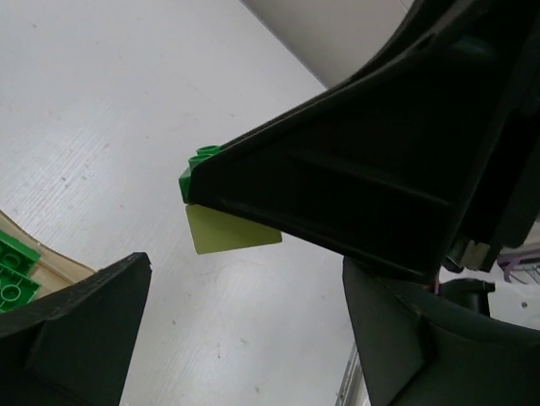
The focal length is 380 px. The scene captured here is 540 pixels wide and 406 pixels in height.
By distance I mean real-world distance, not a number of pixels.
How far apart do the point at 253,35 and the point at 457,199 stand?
525 millimetres

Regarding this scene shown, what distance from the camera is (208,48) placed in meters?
0.505

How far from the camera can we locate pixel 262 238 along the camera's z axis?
0.135 metres

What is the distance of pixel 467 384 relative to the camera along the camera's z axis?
6.0 cm

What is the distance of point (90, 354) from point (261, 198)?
0.215ft

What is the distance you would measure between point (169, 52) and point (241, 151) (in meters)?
0.406

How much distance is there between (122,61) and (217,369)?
1.172ft

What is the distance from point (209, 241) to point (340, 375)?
421 millimetres

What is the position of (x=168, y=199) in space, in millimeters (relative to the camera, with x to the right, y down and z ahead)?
(-112, -4, 411)

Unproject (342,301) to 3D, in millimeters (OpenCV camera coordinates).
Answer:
(100, 137, 519)

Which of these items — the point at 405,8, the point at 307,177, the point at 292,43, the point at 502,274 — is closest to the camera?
the point at 307,177

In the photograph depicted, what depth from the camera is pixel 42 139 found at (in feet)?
1.158

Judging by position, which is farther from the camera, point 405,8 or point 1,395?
point 405,8

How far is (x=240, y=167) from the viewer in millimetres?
119

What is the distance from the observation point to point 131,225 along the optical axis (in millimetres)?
379

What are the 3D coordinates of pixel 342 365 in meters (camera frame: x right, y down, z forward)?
(0.095, 0.213, 0.488)

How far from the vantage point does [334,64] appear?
0.645 meters

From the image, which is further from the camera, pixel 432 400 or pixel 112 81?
pixel 112 81

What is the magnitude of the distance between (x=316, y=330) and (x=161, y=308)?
0.208m

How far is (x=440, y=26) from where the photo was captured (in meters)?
0.104

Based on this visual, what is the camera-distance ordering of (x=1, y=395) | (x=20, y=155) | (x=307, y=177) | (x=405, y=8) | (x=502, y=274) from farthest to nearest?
(x=502, y=274) > (x=405, y=8) > (x=20, y=155) > (x=307, y=177) > (x=1, y=395)

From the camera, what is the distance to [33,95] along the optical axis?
35.9cm
